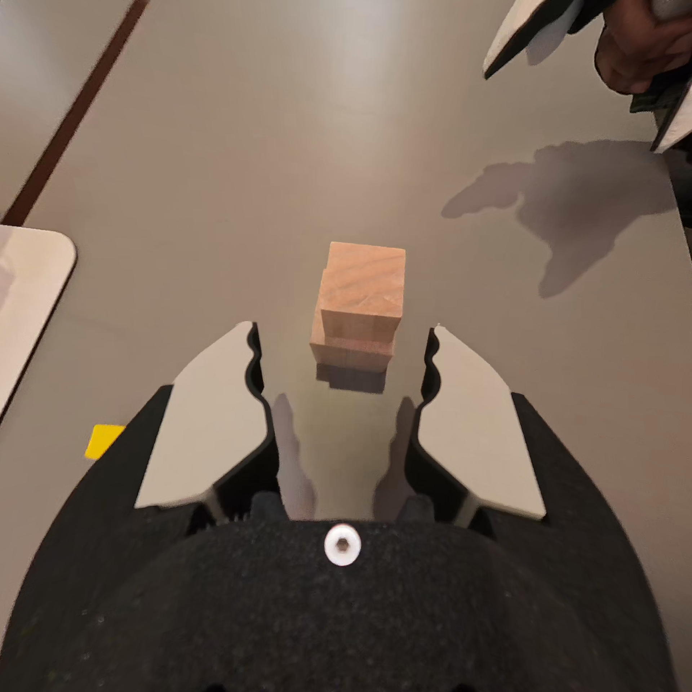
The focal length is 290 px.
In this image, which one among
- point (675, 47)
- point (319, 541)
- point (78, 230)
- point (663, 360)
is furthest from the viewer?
point (78, 230)

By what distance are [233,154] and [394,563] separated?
34.1 cm

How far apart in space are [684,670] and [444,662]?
10.44 inches

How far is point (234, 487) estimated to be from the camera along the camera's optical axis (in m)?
0.064

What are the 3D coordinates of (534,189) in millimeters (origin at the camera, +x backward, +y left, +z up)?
(-273, -177, 148)

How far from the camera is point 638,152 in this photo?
0.288 m

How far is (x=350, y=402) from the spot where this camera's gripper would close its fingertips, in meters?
0.085

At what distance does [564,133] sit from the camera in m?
0.294

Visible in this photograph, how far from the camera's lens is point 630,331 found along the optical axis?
0.757 ft

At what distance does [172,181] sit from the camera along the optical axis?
270 mm

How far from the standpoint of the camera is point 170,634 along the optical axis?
0.131 ft

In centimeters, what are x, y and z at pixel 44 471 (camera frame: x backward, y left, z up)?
(-19.5, 20.2, -8.5)

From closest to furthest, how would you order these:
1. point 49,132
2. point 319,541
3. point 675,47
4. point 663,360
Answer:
point 319,541 < point 675,47 < point 663,360 < point 49,132

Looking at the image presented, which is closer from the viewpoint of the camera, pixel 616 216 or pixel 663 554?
pixel 663 554

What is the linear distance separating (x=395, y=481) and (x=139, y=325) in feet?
0.738

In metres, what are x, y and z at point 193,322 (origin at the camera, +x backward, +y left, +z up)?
(-0.228, 0.120, 0.018)

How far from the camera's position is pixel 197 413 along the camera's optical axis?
0.078 metres

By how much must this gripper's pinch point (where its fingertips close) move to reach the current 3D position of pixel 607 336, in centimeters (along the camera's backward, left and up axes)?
(-8.6, -20.7, -0.3)

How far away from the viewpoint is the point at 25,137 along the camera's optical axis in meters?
0.282

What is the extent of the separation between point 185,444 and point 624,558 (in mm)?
92

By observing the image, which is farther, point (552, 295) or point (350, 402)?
point (552, 295)

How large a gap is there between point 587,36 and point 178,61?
471mm

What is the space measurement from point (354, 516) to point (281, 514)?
155 mm

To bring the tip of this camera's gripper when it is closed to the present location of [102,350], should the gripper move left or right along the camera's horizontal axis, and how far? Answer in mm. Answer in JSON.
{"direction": "left", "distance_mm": 184}

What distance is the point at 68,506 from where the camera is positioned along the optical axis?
57mm

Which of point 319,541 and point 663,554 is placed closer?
point 319,541

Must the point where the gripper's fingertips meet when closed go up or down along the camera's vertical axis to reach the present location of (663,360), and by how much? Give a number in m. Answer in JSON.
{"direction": "down", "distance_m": 0.021}
